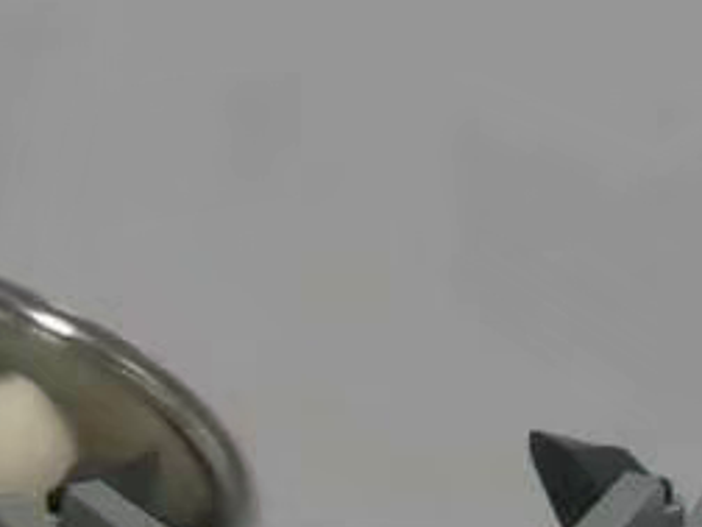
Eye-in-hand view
depth at the surface at (341,37):
24.5 in
the surface at (594,101) observed depth:
21.6 in
estimated depth of the surface at (146,369):
15.9 in
distance camera to the surface at (349,135):
24.2 in
the surface at (639,249) observed depth:
20.9 in
distant one of the surface at (101,444), the surface at (12,87):
the surface at (12,87)
the surface at (594,101) / the surface at (12,87) distance:
18.6 in
